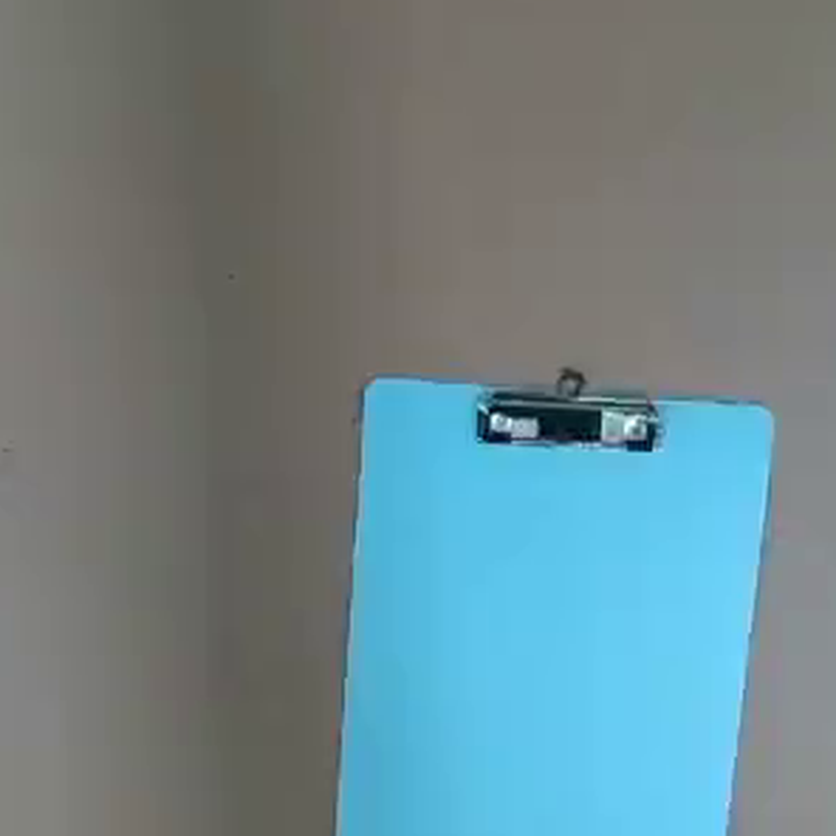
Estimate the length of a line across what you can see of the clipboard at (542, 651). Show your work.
Actual size ~ 22.4 cm
Edge pixels: (347, 639), (747, 665)
Size in pixels = sqrt((747 - 347)**2 + (665 - 639)**2) = 401 px
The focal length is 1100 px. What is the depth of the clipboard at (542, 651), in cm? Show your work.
Distance = focal length * actual size / size in pixels = 1100 * 22.4 / 401 = 61.4 cm
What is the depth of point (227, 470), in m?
0.595
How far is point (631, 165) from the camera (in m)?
0.573
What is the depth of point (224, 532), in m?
0.599
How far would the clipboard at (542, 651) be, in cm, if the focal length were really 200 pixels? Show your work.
Distance = focal length * actual size / size in pixels = 200 * 22.4 / 401 = 11.2 cm
